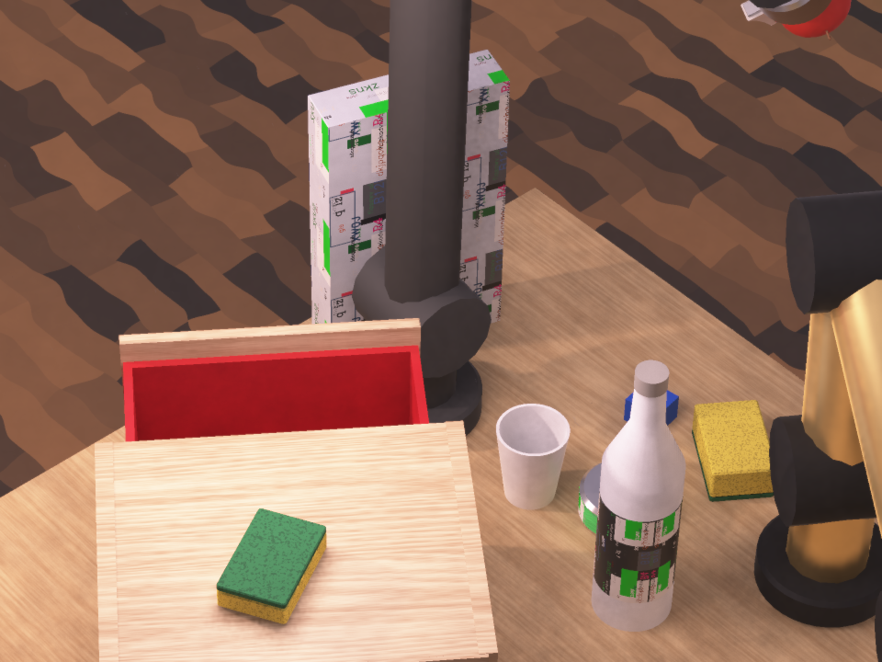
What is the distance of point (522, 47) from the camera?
465.7 centimetres

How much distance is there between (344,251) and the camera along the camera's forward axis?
290.4cm

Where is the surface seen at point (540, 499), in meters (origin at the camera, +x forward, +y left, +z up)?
(2.857, -0.097, -0.164)

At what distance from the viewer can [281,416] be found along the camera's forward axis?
269.5 cm

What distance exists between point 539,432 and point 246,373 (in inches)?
13.83

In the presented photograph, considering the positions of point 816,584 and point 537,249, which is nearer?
point 816,584

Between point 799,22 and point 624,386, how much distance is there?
414 millimetres

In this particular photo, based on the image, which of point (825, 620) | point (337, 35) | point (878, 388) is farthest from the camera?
point (337, 35)

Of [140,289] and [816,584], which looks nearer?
[816,584]

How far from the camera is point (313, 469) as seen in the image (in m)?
2.489

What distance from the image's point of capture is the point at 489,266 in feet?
9.849

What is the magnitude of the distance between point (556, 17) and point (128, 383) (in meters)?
2.215

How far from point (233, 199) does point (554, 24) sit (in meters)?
0.657

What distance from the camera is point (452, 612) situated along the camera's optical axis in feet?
7.791

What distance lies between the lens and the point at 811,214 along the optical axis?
2523 millimetres

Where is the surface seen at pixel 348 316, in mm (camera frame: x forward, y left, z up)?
(2966, 93, 14)

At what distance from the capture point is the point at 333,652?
2342 mm
